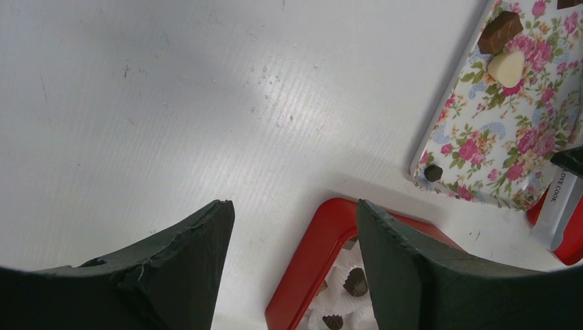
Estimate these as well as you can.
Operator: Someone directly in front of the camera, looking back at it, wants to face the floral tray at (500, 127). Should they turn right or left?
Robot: left
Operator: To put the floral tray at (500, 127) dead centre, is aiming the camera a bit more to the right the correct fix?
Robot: yes
